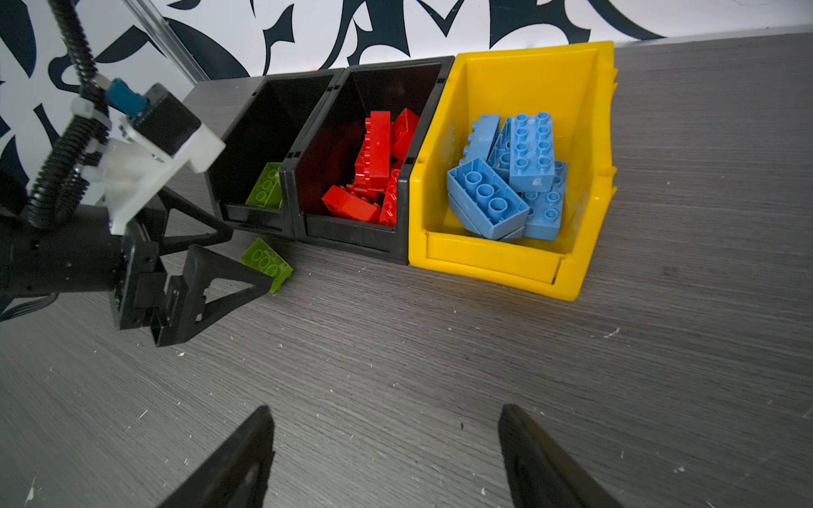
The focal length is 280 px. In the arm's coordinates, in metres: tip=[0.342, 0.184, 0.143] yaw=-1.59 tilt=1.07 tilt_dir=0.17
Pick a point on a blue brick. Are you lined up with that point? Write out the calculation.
Blue brick: at (492, 207)
Where the gripper would land if it went straight down: (446, 436)
Offset right in the picture ≈ 0.058 m
Offset up in the picture ≈ 0.137 m
Picture right, in the arm's axes = (cos(yaw), sin(yaw)) = (cos(-1.59), sin(-1.59)) = (-0.019, -1.000)
Picture up, in the arm's axes = (-sin(yaw), cos(yaw)) = (1.000, -0.019)
Move = offset right × picture right + offset up × picture up = 0.058 × (-0.019, -1.000) + 0.137 × (1.000, -0.019) = (0.136, -0.061) m
Target = tip + move = (0.342, 0.184) + (0.136, -0.061) = (0.478, 0.123) m
Distance to move = √(0.136² + (-0.061)²) = 0.149 m
Lined up (within 0.02 m)? 0.149 ≥ 0.02, so no
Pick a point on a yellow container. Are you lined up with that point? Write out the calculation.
Yellow container: at (560, 81)
Where the gripper would land if it went straight down: (446, 436)
Offset right in the picture ≈ 0.129 m
Offset up in the picture ≈ 0.226 m
Picture right, in the arm's axes = (cos(yaw), sin(yaw)) = (cos(-1.59), sin(-1.59)) = (-0.019, -1.000)
Picture up, in the arm's axes = (-sin(yaw), cos(yaw)) = (1.000, -0.019)
Move = offset right × picture right + offset up × picture up = 0.129 × (-0.019, -1.000) + 0.226 × (1.000, -0.019) = (0.224, -0.133) m
Target = tip + move = (0.342, 0.184) + (0.224, -0.133) = (0.566, 0.051) m
Distance to move = √(0.224² + (-0.133)²) = 0.261 m
Lined up (within 0.02 m)? 0.261 ≥ 0.02, so no
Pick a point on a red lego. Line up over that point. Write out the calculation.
Red lego: at (345, 205)
Where the gripper would land if it went straight down: (446, 436)
Offset right in the picture ≈ -0.069 m
Offset up in the picture ≈ 0.179 m
Picture right, in the arm's axes = (cos(yaw), sin(yaw)) = (cos(-1.59), sin(-1.59)) = (-0.019, -1.000)
Picture up, in the arm's axes = (-sin(yaw), cos(yaw)) = (1.000, -0.019)
Move = offset right × picture right + offset up × picture up = -0.069 × (-0.019, -1.000) + 0.179 × (1.000, -0.019) = (0.180, 0.066) m
Target = tip + move = (0.342, 0.184) + (0.180, 0.066) = (0.522, 0.250) m
Distance to move = √(0.180² + 0.066²) = 0.192 m
Lined up before the move (within 0.02 m)? 0.192 ≥ 0.02, so no
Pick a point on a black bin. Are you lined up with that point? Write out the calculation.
Black bin: at (391, 87)
Where the gripper would land if it went straight down: (446, 436)
Offset right in the picture ≈ -0.013 m
Offset up in the picture ≈ 0.289 m
Picture right, in the arm's axes = (cos(yaw), sin(yaw)) = (cos(-1.59), sin(-1.59)) = (-0.019, -1.000)
Picture up, in the arm's axes = (-sin(yaw), cos(yaw)) = (1.000, -0.019)
Move = offset right × picture right + offset up × picture up = -0.013 × (-0.019, -1.000) + 0.289 × (1.000, -0.019) = (0.289, 0.008) m
Target = tip + move = (0.342, 0.184) + (0.289, 0.008) = (0.631, 0.192) m
Distance to move = √(0.289² + 0.008²) = 0.289 m
Lined up (within 0.02 m)? 0.289 ≥ 0.02, so no
